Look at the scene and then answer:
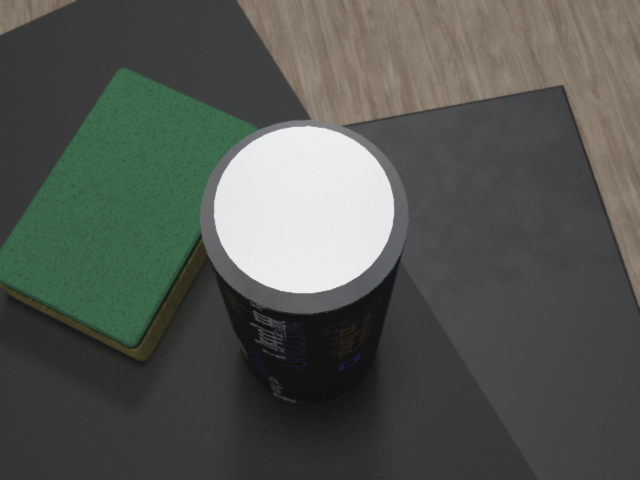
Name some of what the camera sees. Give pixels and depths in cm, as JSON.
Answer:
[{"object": "sponge", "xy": [122, 215], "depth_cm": 34.0}]

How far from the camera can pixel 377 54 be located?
4.165 feet

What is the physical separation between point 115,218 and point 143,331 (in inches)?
1.79

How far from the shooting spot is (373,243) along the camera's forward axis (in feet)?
0.727

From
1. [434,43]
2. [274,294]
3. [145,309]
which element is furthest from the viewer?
[434,43]

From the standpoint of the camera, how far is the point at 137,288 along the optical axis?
0.330 meters

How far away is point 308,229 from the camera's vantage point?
22.3cm

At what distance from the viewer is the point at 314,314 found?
0.723 feet

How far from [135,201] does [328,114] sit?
2.992 feet

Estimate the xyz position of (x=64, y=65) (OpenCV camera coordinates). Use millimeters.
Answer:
(-111, -76, 393)

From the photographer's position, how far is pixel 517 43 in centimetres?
127.6

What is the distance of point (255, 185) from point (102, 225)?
130mm

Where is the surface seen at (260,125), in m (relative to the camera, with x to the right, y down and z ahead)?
(-0.025, -0.049, 0.383)

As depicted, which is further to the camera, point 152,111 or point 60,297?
point 152,111

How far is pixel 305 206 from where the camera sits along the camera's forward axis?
22.5 cm

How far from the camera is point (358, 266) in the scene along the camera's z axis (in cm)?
21.9

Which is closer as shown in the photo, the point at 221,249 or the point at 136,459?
the point at 221,249

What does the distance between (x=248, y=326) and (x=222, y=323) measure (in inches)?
4.06
